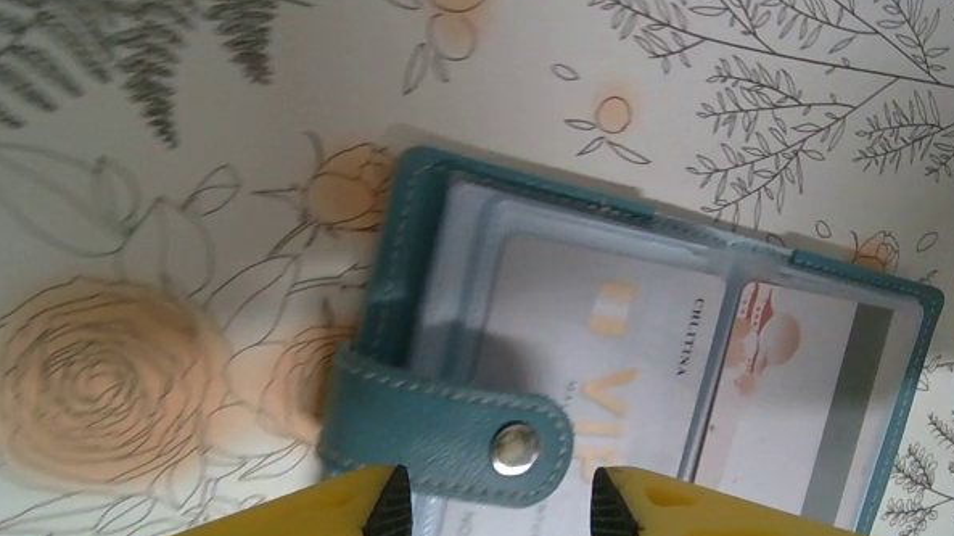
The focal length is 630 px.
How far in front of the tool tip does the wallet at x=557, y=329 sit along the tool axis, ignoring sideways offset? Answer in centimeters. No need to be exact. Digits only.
4
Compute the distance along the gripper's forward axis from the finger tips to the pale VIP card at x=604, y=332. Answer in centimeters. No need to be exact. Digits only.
4
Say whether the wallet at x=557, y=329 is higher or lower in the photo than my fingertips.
Higher.
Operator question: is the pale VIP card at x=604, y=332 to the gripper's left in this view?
No.
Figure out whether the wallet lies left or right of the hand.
right
